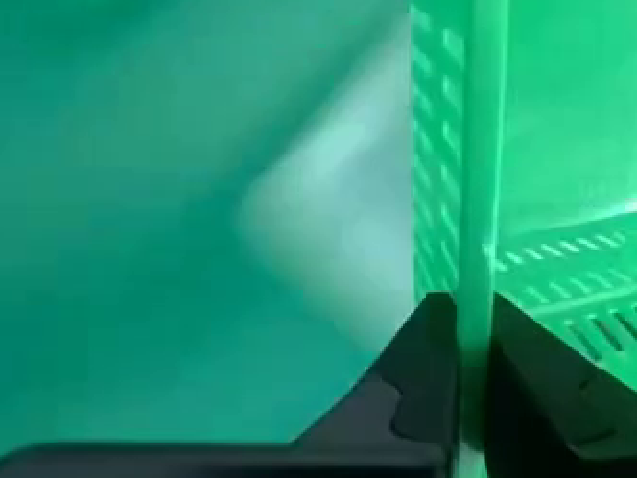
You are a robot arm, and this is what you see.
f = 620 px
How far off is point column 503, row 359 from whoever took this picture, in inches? 3.1 in, roughly.
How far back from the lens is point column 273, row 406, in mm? I'd estimate 294 mm.
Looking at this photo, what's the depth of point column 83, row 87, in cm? About 26.4 cm from the camera.
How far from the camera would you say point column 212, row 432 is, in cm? It's 28.2 cm away.
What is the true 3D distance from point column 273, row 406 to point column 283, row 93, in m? Roughly 0.144 m in a straight line.
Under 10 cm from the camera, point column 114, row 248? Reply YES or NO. NO
